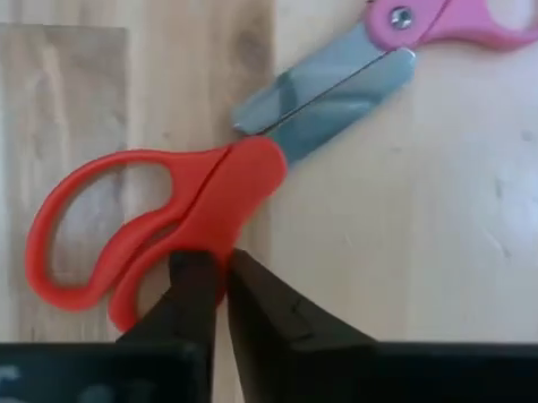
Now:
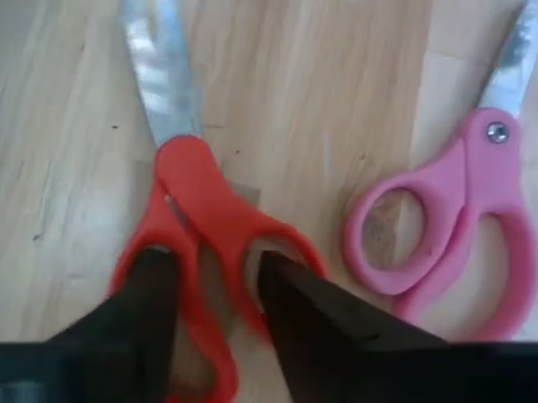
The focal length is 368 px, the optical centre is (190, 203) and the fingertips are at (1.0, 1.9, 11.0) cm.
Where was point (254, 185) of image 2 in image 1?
[119, 23]
